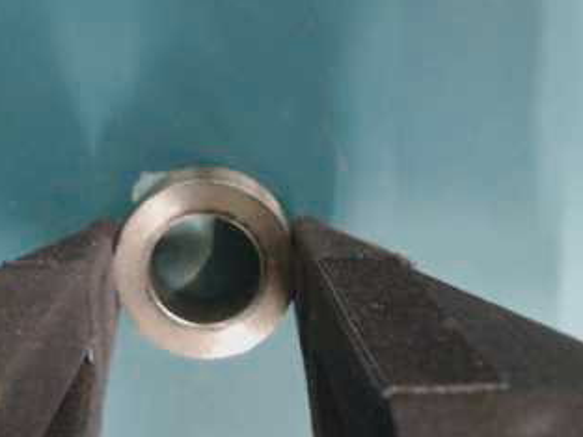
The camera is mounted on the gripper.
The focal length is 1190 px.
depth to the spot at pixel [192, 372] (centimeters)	15.4
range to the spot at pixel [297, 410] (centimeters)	15.6
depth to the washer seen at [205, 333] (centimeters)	16.2
